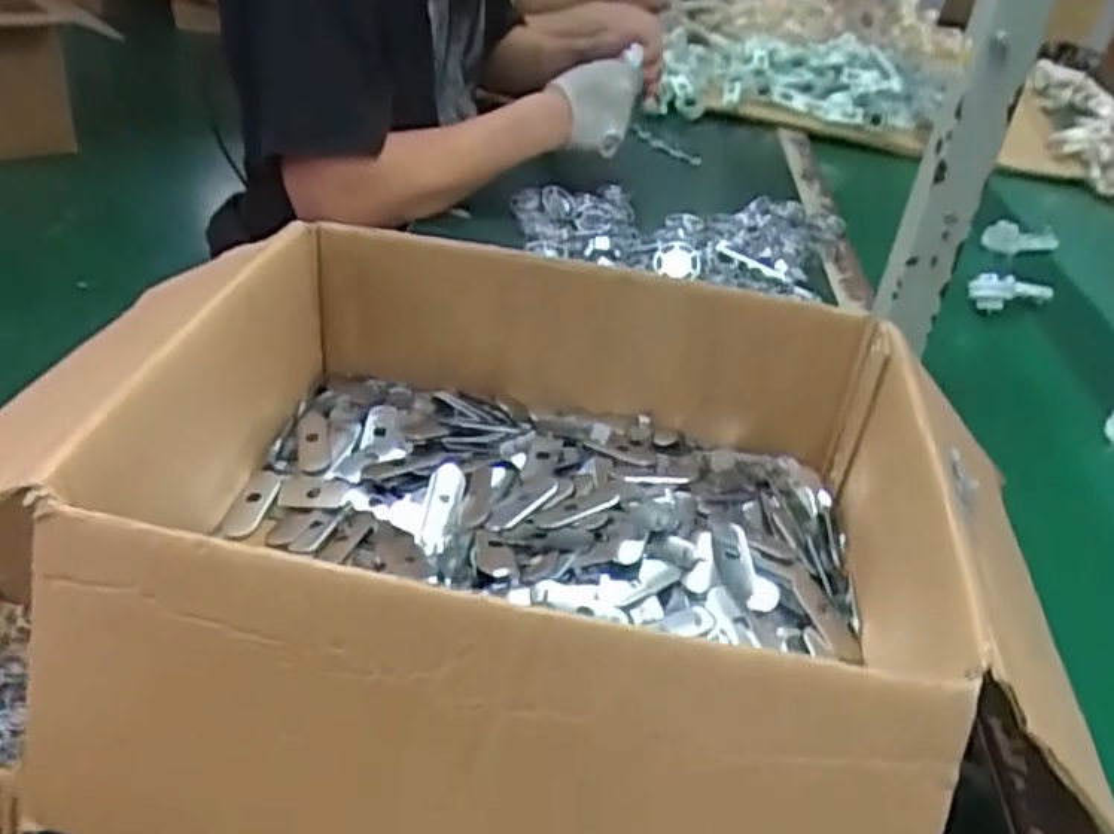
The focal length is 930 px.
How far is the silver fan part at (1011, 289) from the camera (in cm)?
86.6
